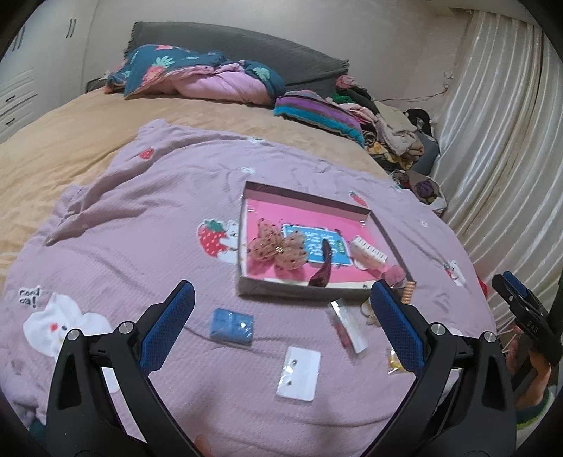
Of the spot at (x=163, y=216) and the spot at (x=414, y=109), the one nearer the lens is the spot at (x=163, y=216).
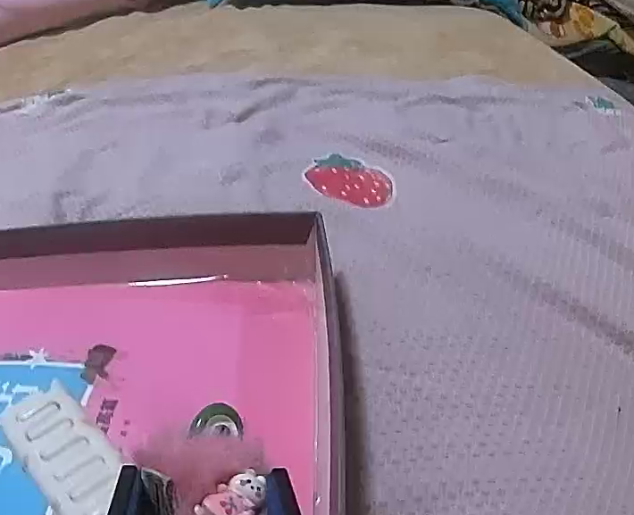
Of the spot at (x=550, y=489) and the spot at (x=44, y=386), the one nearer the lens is the spot at (x=550, y=489).
